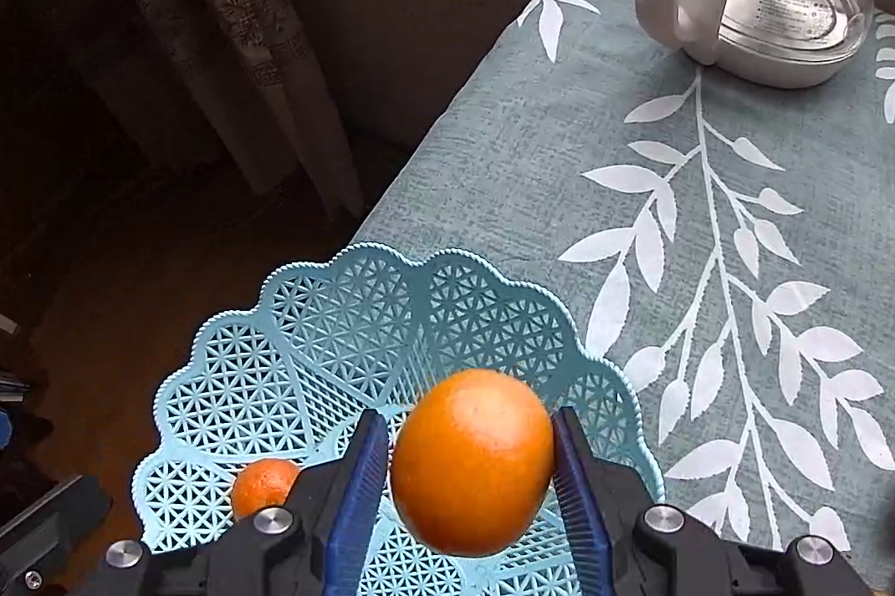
How wide is the small orange fruit at (470, 472), so I know how far to open the claw in meters? Just the number.
Answer: 0.032
depth of the small orange fruit at (470, 472)
Give it in meters. Just the number.
Answer: 0.093
